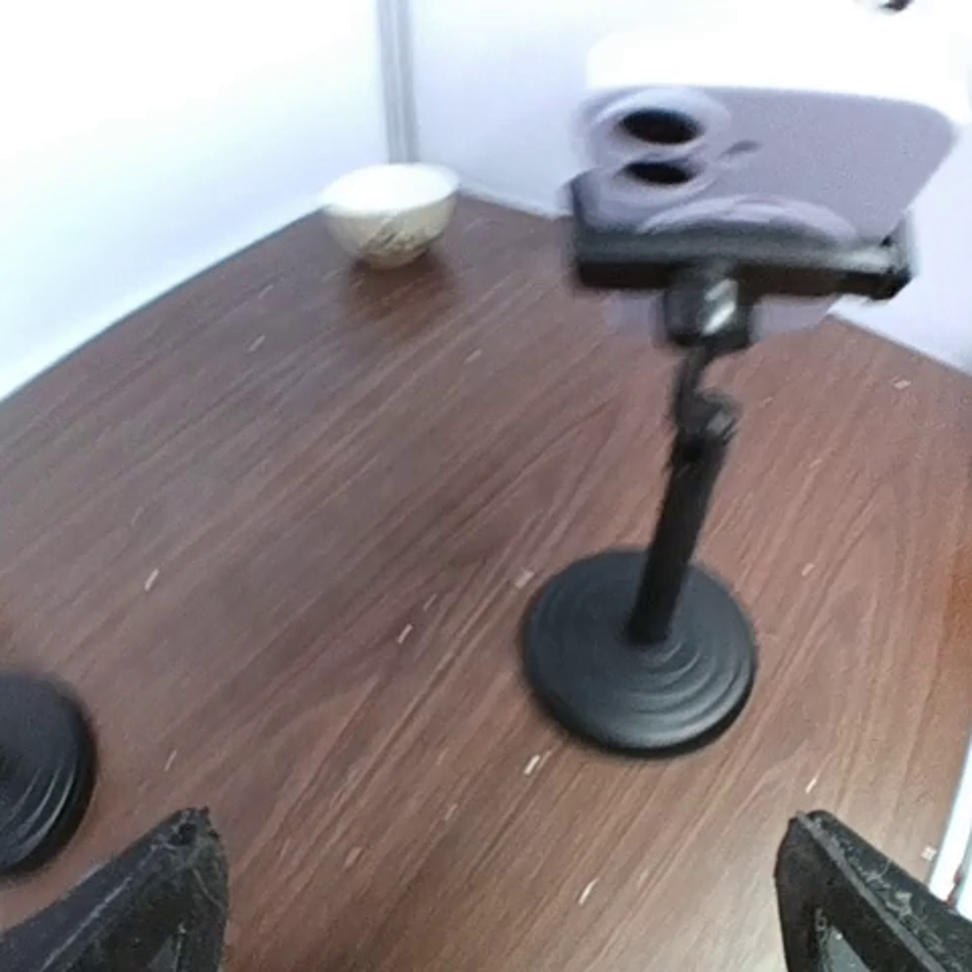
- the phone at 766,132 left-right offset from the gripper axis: right 4.8 cm
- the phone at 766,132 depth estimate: 10.6 cm
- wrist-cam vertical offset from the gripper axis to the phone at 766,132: up 10.6 cm
